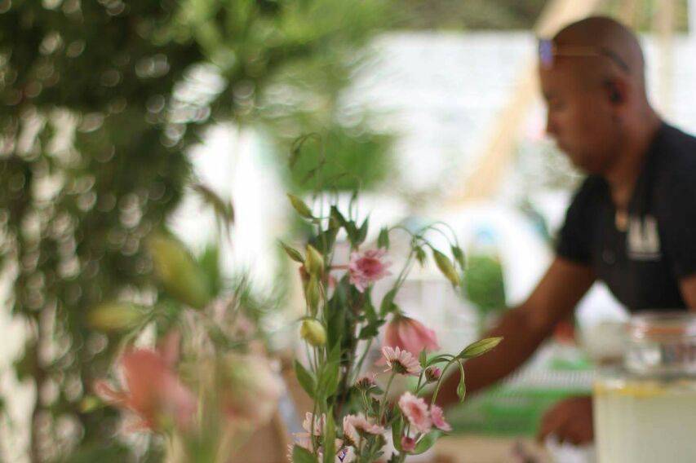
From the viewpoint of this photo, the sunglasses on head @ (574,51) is 1.87m away.
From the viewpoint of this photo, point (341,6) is 2.74m away.
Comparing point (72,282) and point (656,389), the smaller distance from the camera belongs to point (656,389).
